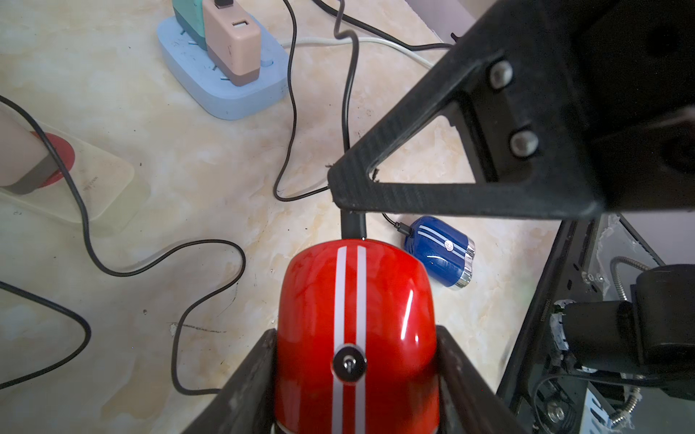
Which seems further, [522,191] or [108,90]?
[108,90]

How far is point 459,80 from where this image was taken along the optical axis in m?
0.07

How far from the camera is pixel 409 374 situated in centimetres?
7.3

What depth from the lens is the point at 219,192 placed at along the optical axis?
0.683ft

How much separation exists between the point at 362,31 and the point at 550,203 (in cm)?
39.2

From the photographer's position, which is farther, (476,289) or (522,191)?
(476,289)

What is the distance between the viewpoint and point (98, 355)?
0.485 ft

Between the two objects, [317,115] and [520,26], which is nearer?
[520,26]

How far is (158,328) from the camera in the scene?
16.3 cm

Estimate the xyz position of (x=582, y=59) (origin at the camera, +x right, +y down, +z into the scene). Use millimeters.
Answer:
(62, -37, 64)

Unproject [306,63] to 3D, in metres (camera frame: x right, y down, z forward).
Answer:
(-0.053, -0.170, 0.302)

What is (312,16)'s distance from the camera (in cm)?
33.8

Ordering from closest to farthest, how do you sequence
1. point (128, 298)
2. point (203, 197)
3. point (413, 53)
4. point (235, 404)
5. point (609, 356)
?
point (235, 404)
point (128, 298)
point (203, 197)
point (609, 356)
point (413, 53)

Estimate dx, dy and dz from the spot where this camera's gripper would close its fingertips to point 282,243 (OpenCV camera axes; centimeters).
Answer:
(-5.8, -2.2, 11.8)

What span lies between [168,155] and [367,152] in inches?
7.83

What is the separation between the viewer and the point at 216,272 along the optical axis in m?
0.19

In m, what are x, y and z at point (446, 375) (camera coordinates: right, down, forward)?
(0.031, 0.050, 0.077)

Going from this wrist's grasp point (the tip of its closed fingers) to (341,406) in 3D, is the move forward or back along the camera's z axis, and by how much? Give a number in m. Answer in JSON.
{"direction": "back", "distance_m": 0.025}

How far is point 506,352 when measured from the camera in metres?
0.26

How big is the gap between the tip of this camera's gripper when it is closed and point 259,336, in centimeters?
11.7

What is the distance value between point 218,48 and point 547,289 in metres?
0.44

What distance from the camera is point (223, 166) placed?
218mm

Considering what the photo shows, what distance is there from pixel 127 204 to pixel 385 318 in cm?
19.2

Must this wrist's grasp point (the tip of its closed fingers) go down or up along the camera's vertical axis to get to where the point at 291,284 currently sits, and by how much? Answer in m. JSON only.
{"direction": "up", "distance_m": 0.026}

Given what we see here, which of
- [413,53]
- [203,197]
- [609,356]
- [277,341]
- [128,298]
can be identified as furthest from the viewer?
[413,53]

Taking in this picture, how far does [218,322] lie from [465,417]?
169 mm

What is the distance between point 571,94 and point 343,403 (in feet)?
0.34
